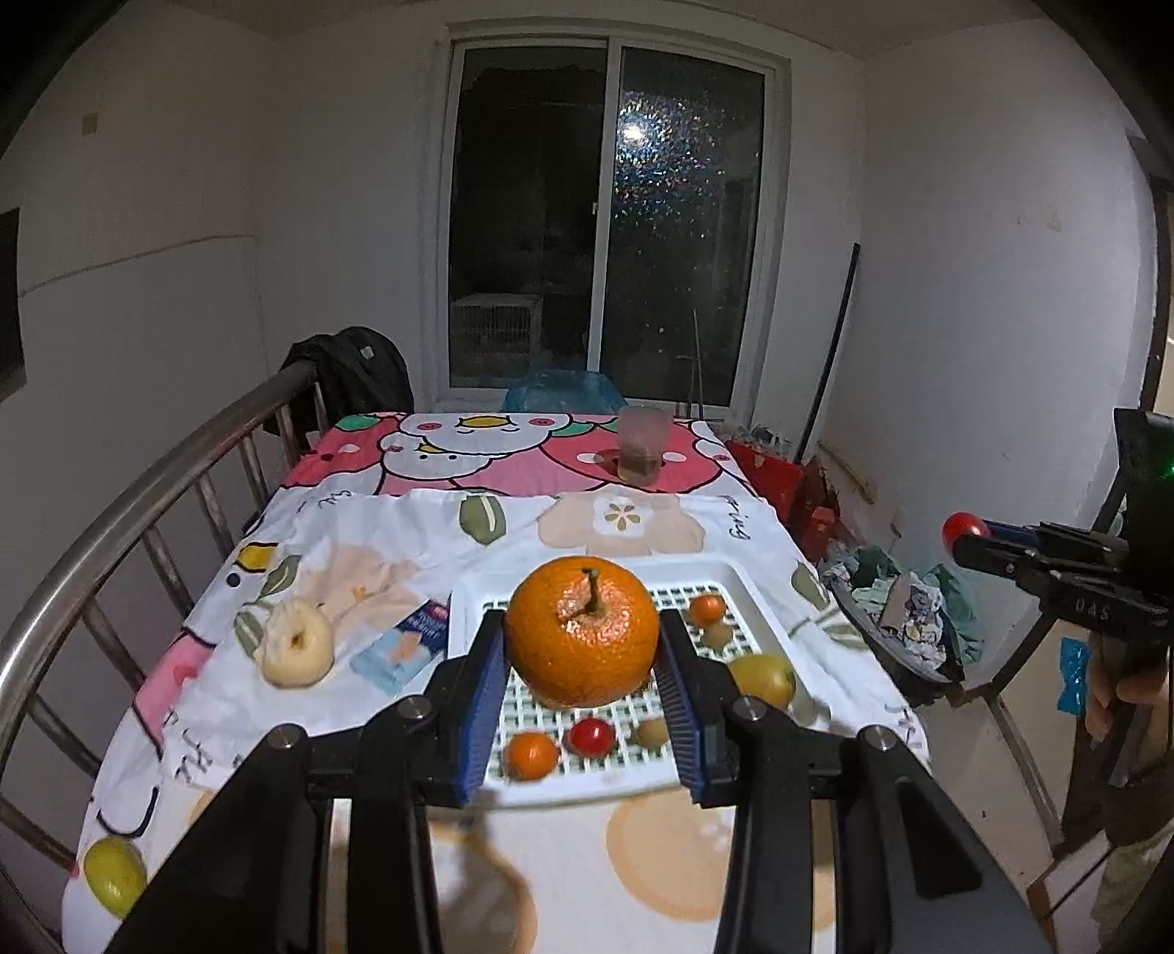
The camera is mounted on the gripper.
From the camera's view, to reach the green fruit at pixel (x=768, y=677), which way must the blue packet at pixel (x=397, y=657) travel horizontally?
Answer: right
Relative to the blue packet, which way is the white perforated tray at pixel (x=633, y=770) in the photo: right or left?
Answer: right
The large orange at pixel (x=580, y=621) is where the white perforated tray at pixel (x=633, y=770) needs to go. Does it have to move closer to the camera or farther from the camera?
Answer: closer
Taking the blue packet as reference, does the large orange at pixel (x=580, y=621) lie to the right or left of it in the picture?
Answer: right
If the white perforated tray at pixel (x=633, y=770) is your reference, is the large orange at pixel (x=580, y=621) up or down in this image?
Answer: up
The large orange at pixel (x=580, y=621) narrower than 2 centimetres? (yes/no)
Answer: no
compared to the blue packet, is the large orange at pixel (x=580, y=621) farther from or closer to the camera?
Answer: closer
